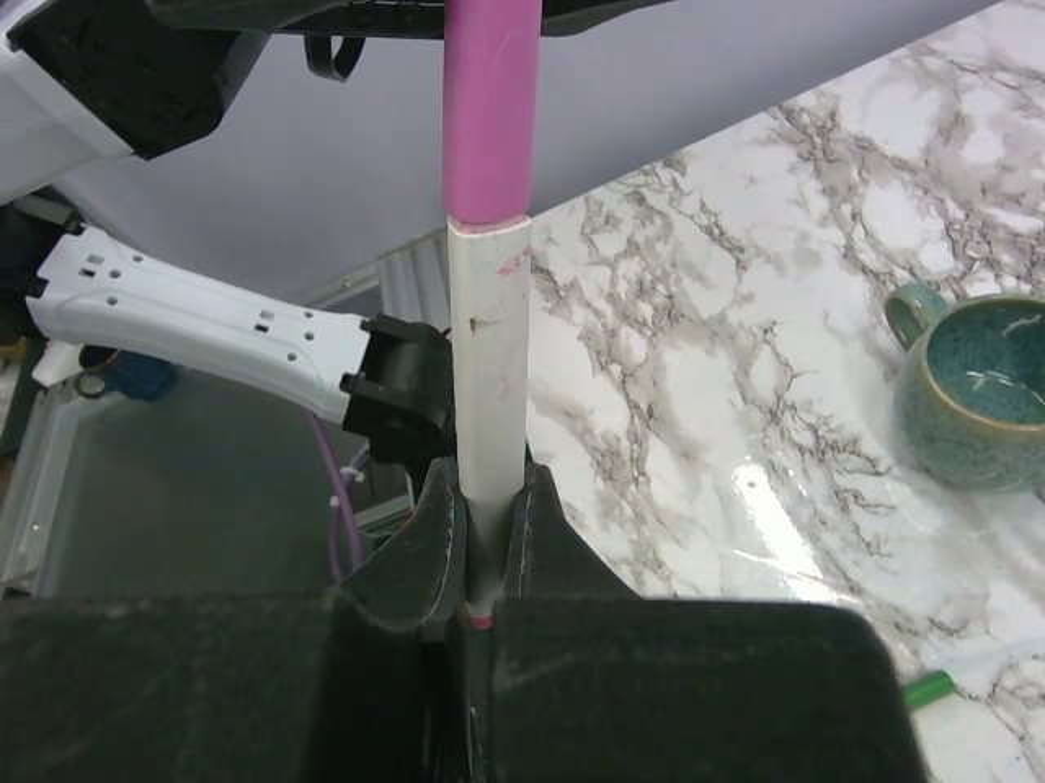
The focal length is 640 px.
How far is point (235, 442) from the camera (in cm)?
65.0
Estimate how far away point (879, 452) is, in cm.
42.9
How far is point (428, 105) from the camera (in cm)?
60.7
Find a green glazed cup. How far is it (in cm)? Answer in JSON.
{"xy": [977, 346], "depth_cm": 40.4}
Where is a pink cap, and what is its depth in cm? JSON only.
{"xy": [492, 33], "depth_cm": 7.5}
